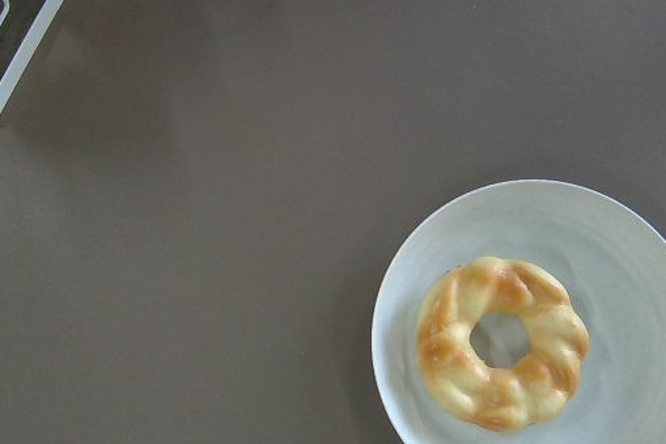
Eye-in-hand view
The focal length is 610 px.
Seen from the wrist camera, is moving the donut toward the round off-white plate located at (628, 419) a move to the right or to the left? -> Right
Is the donut too wide to grasp if the fingers open to 20 cm? -> No
